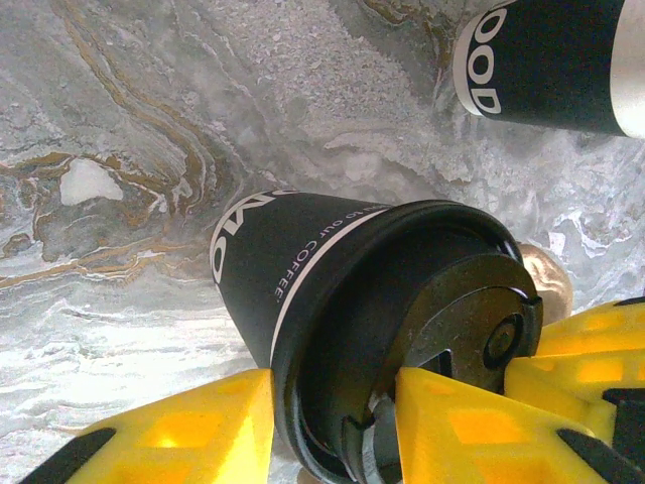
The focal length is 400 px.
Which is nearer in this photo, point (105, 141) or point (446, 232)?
point (446, 232)

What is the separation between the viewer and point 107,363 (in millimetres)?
177

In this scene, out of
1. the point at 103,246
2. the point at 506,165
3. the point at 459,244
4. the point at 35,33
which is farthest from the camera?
the point at 506,165

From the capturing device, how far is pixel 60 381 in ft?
0.551

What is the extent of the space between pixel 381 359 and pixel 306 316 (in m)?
0.020

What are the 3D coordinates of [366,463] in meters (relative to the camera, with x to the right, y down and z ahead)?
(0.009, 0.052, 0.092)

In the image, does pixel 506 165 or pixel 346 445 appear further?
pixel 506 165

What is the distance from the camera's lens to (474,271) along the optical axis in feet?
0.320

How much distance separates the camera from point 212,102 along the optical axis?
171 millimetres

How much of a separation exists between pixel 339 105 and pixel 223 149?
6.5 centimetres

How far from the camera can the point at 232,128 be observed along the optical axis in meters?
0.179

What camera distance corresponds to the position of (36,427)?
16.8cm

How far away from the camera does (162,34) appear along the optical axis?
0.155 m

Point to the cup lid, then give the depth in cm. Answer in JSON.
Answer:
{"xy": [443, 303], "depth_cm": 9.4}

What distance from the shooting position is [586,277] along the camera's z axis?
40.5cm

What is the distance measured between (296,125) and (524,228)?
0.223m

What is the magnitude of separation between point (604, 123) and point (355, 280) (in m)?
0.159

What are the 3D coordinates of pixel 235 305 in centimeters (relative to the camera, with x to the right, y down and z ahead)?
(-3.2, 2.2, 13.7)
